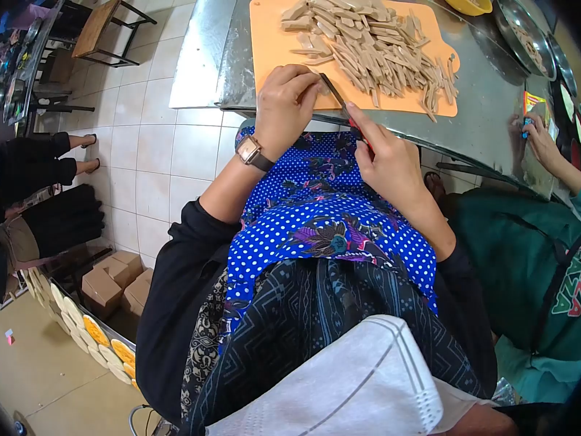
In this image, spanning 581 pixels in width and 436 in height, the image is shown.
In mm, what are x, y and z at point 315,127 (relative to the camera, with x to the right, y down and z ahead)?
(76, -270, 624)

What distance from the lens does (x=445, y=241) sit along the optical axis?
263 mm

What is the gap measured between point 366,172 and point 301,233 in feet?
0.413

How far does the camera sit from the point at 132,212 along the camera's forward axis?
4.156 ft

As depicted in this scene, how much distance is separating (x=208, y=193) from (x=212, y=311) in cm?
19.1

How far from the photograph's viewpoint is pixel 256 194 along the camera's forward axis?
0.543m

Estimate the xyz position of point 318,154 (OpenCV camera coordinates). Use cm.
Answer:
(8.0, -17.7, 60.3)

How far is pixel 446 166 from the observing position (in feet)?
3.116

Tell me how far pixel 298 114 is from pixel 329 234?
0.507ft

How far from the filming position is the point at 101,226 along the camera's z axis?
50.33 inches

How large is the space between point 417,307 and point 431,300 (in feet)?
0.193

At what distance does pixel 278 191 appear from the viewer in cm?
53.5

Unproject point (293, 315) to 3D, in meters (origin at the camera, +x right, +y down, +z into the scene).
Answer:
(0.003, 0.083, 0.176)

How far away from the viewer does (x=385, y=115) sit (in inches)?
11.61

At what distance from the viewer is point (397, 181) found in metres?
0.246

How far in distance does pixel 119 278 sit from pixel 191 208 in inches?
49.41

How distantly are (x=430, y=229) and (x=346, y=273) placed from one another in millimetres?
148

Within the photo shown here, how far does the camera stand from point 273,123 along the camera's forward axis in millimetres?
256
